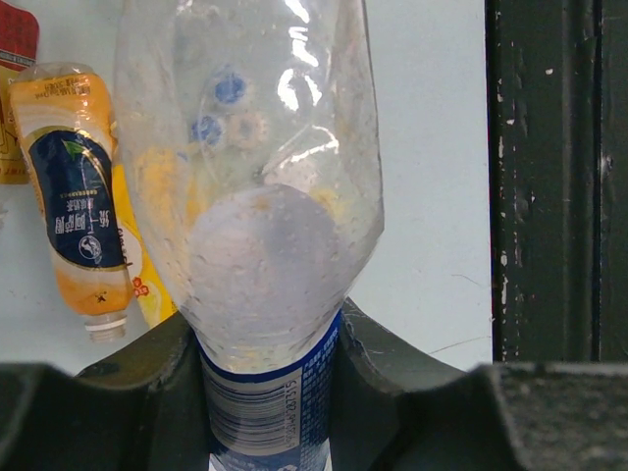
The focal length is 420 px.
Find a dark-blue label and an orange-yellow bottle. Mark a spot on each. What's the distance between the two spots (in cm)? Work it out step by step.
Dark-blue label: pixel (71, 161), depth ≈ 30.7 cm
Orange-yellow bottle: pixel (59, 98), depth ≈ 30.5 cm
Offset across the image ≈ 4.6 cm
Depth offset = 30.7 - 30.5 = 0.2 cm
Total distance = sqrt(offset across the image^2 + depth offset^2) = sqrt(4.6^2 + 0.2^2) = 4.6 cm
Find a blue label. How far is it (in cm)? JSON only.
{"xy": [267, 406], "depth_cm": 9.5}
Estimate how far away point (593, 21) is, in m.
0.268
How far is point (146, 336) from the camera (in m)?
0.094
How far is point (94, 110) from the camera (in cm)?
31.6
